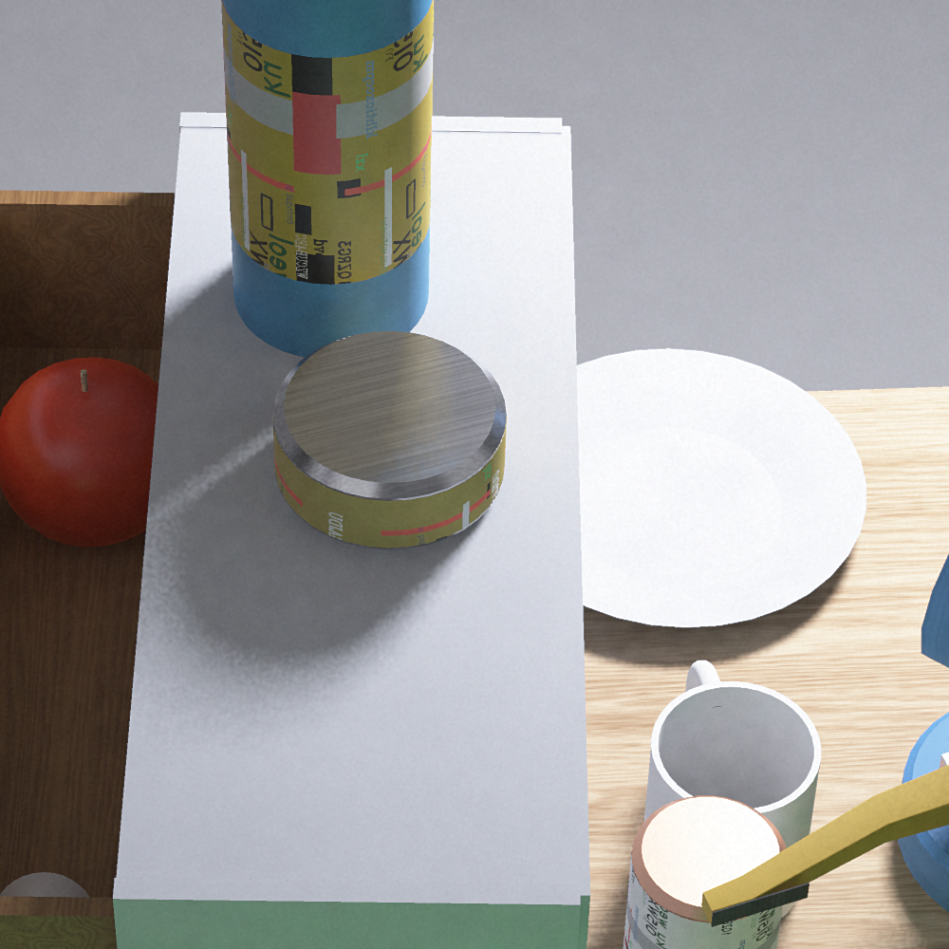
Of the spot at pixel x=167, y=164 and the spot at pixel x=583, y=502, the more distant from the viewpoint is the spot at pixel x=167, y=164.
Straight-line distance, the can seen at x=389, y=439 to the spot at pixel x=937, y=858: 0.45 m.
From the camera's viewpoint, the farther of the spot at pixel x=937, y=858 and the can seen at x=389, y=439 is the spot at pixel x=937, y=858.
